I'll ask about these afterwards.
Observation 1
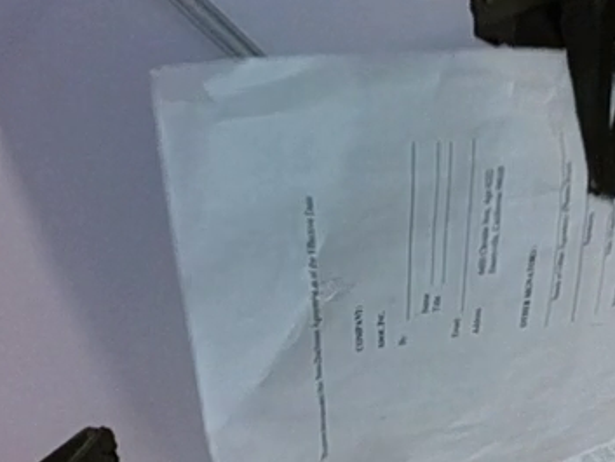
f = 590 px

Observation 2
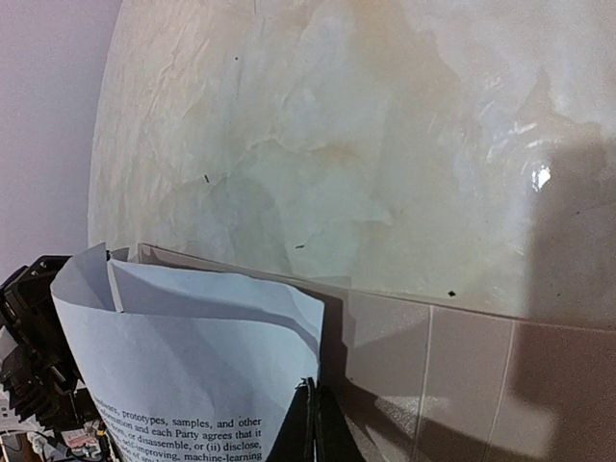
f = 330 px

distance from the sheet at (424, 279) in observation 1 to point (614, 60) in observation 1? The vector from the sheet at (424, 279) in observation 1 to point (614, 60) in observation 1 has a length of 0.116 m.
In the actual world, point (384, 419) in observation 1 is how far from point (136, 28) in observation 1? The actual distance between point (384, 419) in observation 1 and point (136, 28) in observation 1 is close to 0.738 m.
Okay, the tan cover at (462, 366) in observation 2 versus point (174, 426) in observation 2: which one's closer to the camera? Of the tan cover at (462, 366) in observation 2 and point (174, 426) in observation 2, the one in front from the camera's view is the tan cover at (462, 366) in observation 2.
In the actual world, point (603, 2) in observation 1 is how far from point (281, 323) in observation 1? The vector from point (603, 2) in observation 1 to point (281, 323) in observation 1 has a length of 0.165 m.
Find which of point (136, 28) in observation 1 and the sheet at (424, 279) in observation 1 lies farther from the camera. Of point (136, 28) in observation 1 and the sheet at (424, 279) in observation 1, the more remote from the camera is point (136, 28) in observation 1.
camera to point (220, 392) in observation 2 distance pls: The picture puts point (220, 392) in observation 2 at a depth of 0.102 m.
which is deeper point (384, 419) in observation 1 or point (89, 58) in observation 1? Comparing point (89, 58) in observation 1 and point (384, 419) in observation 1, the more distant object is point (89, 58) in observation 1.
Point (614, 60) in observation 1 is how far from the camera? Looking through the camera, point (614, 60) in observation 1 is about 0.205 m away.
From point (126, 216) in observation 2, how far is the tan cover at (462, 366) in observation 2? The tan cover at (462, 366) in observation 2 lies at a distance from point (126, 216) in observation 2 of about 0.294 m.
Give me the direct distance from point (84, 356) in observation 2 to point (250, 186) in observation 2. The distance from point (84, 356) in observation 2 to point (250, 186) in observation 2 is 0.095 m.
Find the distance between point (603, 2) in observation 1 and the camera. The range from the camera to point (603, 2) in observation 1 is 0.191 m.
